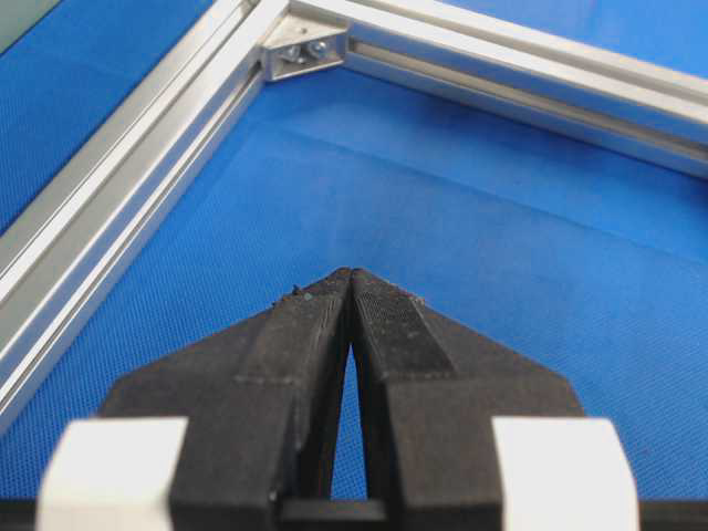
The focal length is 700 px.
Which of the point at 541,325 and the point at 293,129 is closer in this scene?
the point at 541,325

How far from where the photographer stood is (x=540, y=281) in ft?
0.82

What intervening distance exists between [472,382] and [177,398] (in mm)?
31

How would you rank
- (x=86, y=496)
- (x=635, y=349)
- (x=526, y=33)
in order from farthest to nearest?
1. (x=526, y=33)
2. (x=635, y=349)
3. (x=86, y=496)

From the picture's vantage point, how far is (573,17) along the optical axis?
345 millimetres

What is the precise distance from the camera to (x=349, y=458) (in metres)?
0.21

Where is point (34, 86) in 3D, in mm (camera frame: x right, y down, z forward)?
(-129, -73, 295)

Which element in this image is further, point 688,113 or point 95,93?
point 95,93

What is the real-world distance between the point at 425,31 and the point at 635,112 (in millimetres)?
87

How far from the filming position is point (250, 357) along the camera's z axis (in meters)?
0.09

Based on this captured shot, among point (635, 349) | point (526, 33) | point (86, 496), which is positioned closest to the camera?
point (86, 496)

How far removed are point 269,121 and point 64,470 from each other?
0.24m

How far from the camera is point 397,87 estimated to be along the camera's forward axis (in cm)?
30.6

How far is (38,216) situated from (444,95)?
0.17 metres

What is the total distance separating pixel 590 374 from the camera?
229 millimetres

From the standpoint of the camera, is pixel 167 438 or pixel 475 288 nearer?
pixel 167 438

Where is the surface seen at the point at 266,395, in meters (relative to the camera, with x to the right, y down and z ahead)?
(-0.008, 0.014, 0.073)

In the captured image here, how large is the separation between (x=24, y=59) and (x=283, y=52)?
116 mm

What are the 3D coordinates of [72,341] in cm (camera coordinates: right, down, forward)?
(-8.6, 2.6, 22.5)

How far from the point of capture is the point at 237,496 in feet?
0.20

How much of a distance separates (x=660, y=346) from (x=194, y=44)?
0.21 m

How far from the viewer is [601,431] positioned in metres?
0.07

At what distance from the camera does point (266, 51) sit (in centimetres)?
28.3
